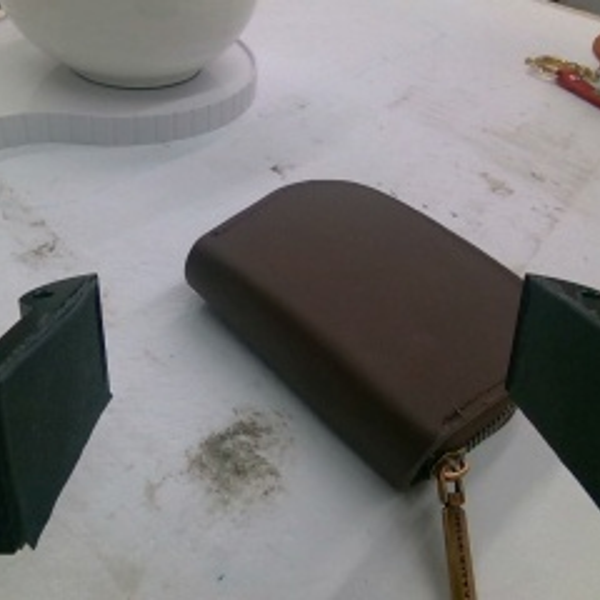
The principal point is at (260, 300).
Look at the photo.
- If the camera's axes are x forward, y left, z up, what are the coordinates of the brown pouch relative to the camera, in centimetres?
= 17.3, -3.1, 0.2
